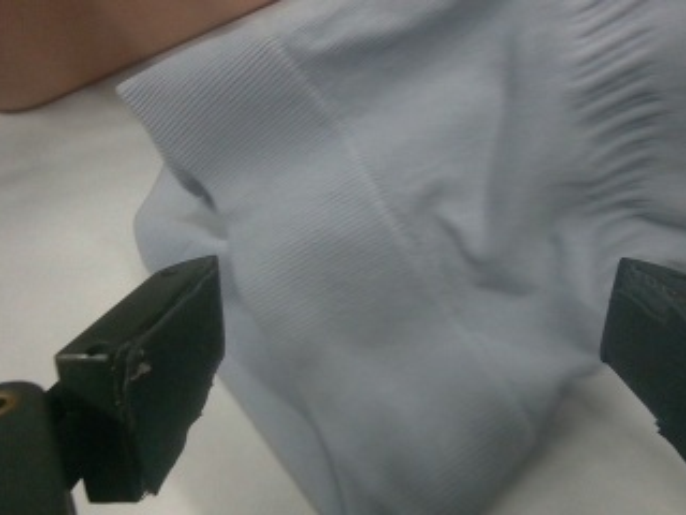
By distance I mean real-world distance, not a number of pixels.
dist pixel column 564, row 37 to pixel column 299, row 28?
It comes to 71 mm.
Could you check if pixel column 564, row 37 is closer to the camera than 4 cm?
no
